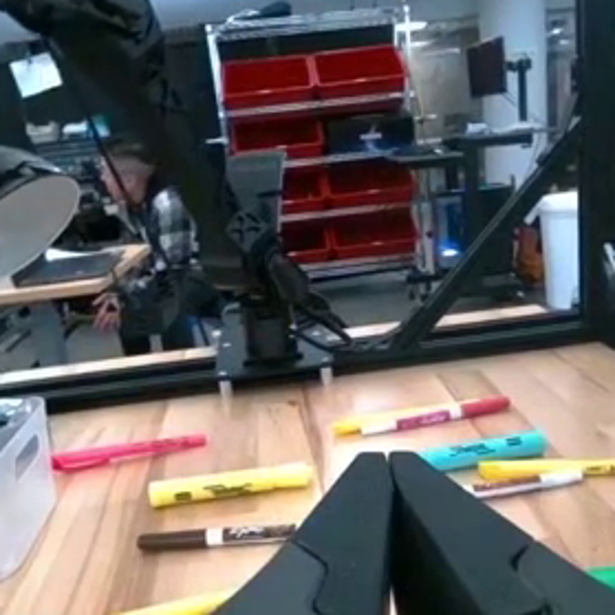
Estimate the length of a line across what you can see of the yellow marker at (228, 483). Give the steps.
Actual span ≈ 12.2 cm
Edges: (148, 495), (312, 472)
Span in pixels = √((312 - 148)² + (495 - 472)²) = 166 px
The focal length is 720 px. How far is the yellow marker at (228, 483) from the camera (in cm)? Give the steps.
Distance from the camera = focal length × actual span / span in pixels = 720 × 12.2 / 166 = 52.9 cm
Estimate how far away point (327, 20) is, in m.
4.358
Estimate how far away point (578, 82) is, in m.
0.706
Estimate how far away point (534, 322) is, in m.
0.815
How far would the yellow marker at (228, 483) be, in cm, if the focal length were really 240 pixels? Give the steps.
Distance from the camera = focal length × actual span / span in pixels = 240 × 12.2 / 166 = 17.6 cm
